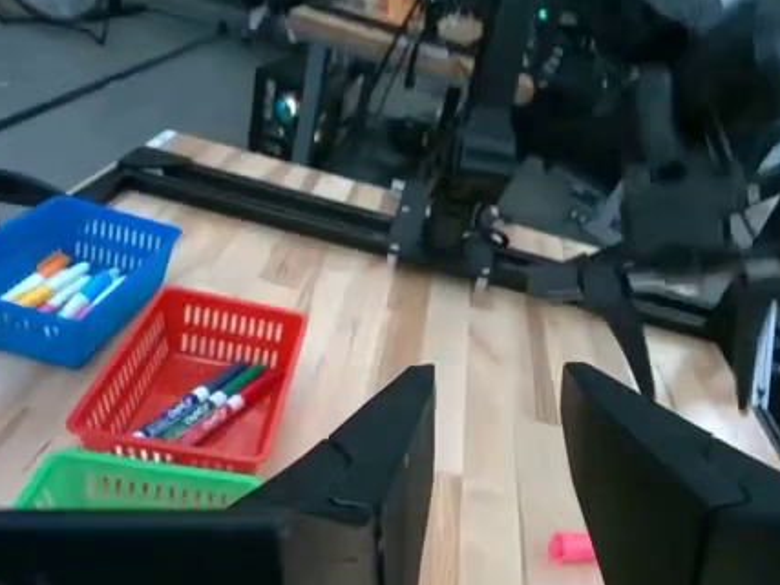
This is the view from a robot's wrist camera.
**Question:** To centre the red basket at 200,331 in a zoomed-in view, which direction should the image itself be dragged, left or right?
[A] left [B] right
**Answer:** B

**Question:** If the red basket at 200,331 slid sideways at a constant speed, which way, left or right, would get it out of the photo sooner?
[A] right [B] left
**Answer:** B

